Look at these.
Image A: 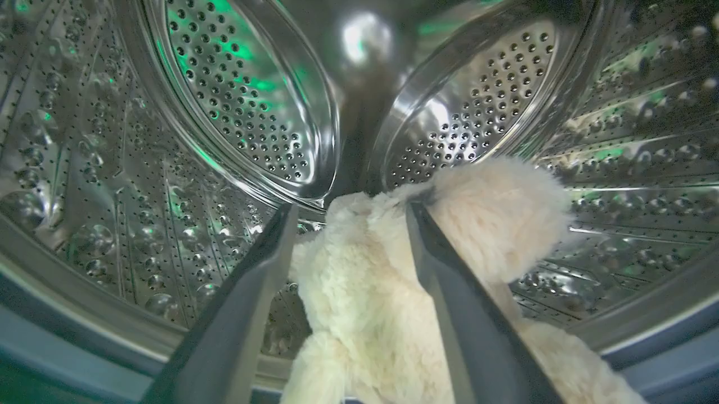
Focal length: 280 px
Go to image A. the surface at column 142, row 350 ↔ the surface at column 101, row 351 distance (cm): 1.8
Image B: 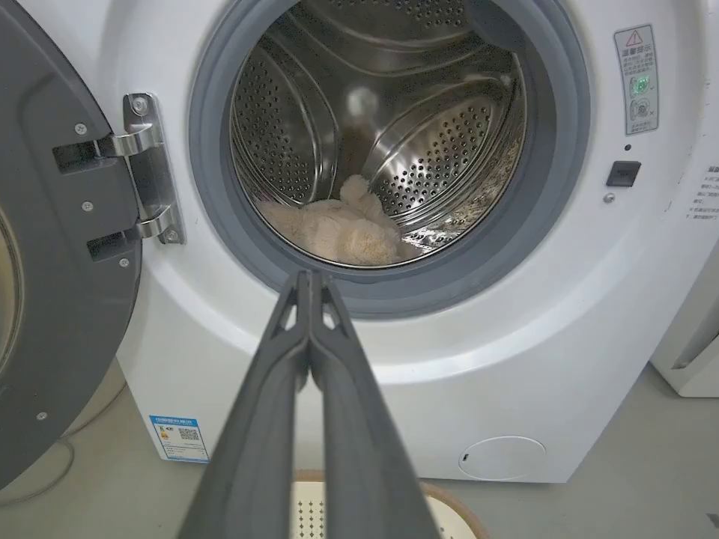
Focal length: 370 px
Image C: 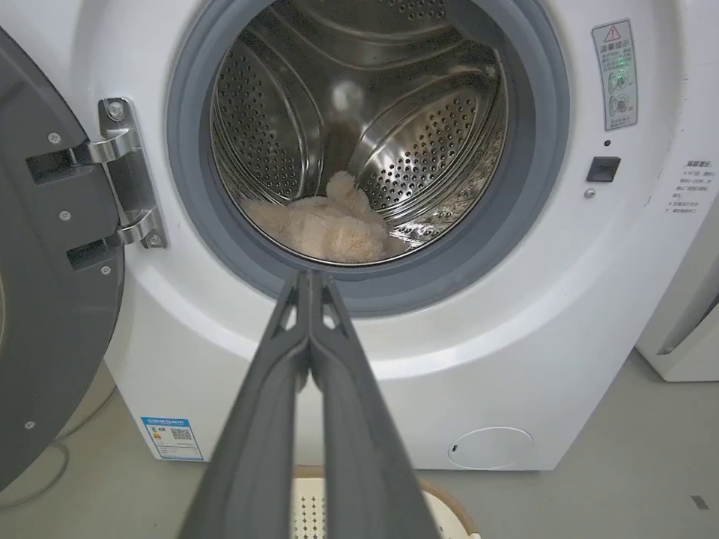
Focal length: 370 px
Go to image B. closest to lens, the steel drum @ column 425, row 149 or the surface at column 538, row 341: surface at column 538, row 341
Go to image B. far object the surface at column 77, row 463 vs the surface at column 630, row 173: surface at column 77, row 463
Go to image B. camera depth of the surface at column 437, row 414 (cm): 46.8
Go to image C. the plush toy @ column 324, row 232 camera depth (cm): 49.0
